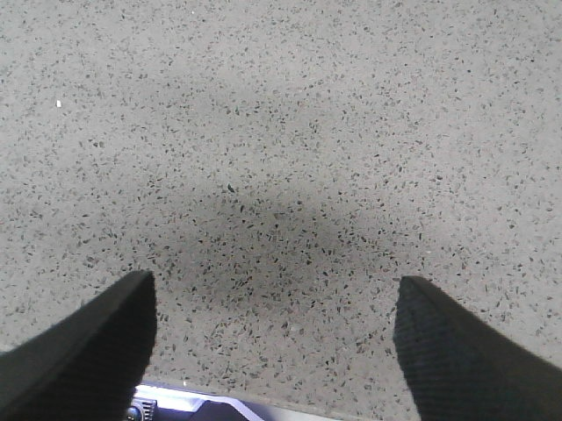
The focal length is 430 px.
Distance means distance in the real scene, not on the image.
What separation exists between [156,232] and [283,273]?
0.07 m

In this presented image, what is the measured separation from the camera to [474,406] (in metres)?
0.08

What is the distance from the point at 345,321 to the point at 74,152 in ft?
0.60

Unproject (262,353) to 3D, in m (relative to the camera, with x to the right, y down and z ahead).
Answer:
(-0.008, 0.078, 0.219)

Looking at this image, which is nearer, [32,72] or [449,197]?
[449,197]

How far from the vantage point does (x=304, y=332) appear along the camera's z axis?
222mm

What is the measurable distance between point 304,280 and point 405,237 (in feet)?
0.20

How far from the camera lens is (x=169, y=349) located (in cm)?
22.0

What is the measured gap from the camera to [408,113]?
0.26 metres

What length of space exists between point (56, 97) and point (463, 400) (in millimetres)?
272

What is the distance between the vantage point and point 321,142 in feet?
0.84

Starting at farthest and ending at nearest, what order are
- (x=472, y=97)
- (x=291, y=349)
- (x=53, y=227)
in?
(x=472, y=97), (x=53, y=227), (x=291, y=349)

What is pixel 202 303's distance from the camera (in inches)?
8.92

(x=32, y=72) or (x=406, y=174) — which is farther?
(x=32, y=72)

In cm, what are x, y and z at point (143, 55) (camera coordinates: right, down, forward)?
(-8.6, -9.2, 27.7)

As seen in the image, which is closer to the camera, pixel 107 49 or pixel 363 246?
pixel 363 246

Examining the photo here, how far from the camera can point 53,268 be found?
0.768 feet

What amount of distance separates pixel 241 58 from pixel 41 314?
18.6 centimetres

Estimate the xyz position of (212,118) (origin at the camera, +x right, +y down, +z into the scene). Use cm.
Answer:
(-3.9, -4.9, 26.2)

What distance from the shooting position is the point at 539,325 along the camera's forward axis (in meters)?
0.22

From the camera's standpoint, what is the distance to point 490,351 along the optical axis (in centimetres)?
7.9

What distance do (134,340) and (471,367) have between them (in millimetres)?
72

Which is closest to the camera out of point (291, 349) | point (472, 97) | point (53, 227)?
point (291, 349)
